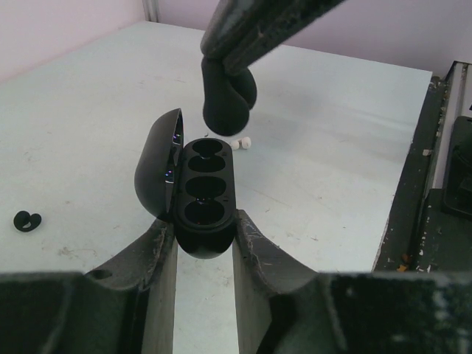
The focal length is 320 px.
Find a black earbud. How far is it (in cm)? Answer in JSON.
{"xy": [28, 221], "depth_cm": 34.7}
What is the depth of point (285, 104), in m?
0.511
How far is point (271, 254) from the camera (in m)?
0.092
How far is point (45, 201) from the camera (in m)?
0.374
